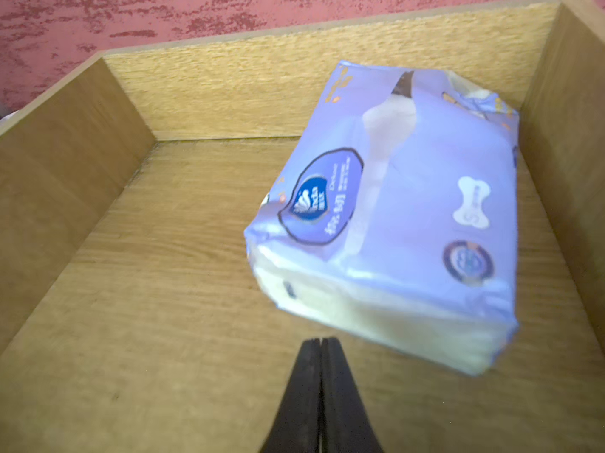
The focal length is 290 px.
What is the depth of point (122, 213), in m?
0.219
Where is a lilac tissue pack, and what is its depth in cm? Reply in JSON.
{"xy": [383, 229], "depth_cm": 10.4}
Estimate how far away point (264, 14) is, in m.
0.277
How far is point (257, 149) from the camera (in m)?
0.242
